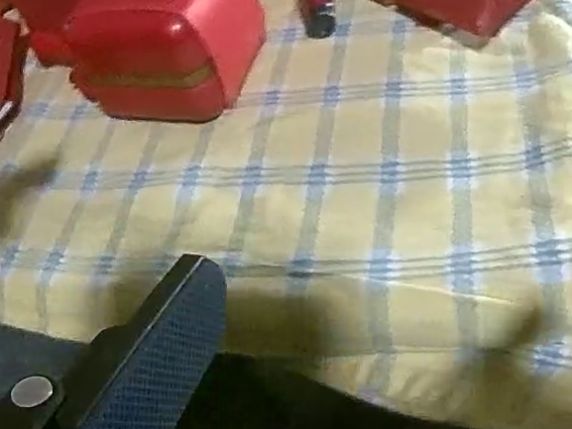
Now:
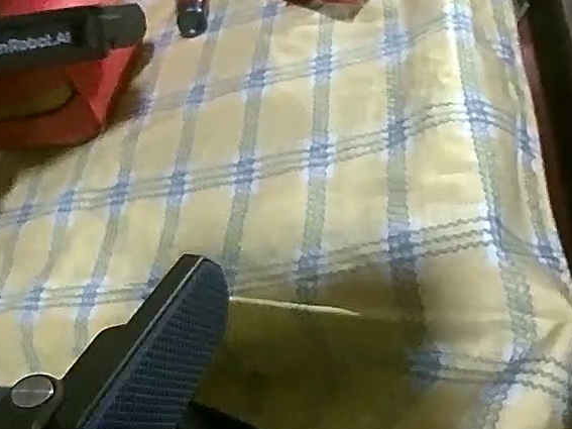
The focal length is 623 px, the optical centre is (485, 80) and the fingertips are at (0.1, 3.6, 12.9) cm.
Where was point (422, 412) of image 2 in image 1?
[555, 389]
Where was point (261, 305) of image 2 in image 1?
[423, 291]
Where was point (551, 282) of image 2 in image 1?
out of view
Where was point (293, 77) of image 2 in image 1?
[429, 93]
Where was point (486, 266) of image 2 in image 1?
out of view
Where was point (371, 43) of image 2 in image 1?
[503, 75]
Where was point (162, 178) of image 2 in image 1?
[300, 167]
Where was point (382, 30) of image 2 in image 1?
[512, 65]
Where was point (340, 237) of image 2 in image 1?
[489, 240]
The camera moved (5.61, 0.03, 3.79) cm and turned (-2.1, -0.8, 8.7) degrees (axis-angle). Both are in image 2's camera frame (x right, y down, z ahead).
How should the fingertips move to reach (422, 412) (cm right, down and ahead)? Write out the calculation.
Match in image 1: (555, 389)
Lens distortion: too large to triangulate
Depth by eye: about 14.7 cm
Right of the camera: about -1.7 cm
Down from the camera: about 8.8 cm
From the fingertips = (right, down, depth) - fingertips = (-1.7, 8.8, 14.7) - (0.1, 3.6, 12.9) = (-1.8, 5.2, 1.8) cm
Between the fingers? no
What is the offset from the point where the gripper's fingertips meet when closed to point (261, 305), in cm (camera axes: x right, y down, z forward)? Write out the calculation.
Match in image 1: (423, 291)
Lens distortion: too large to triangulate
Depth by eye: about 16.3 cm
Right of the camera: about -6.5 cm
Down from the camera: about 6.5 cm
From the fingertips = (right, down, depth) - fingertips = (-6.5, 6.5, 16.3) - (0.1, 3.6, 12.9) = (-6.6, 2.9, 3.4) cm
Between the fingers? no
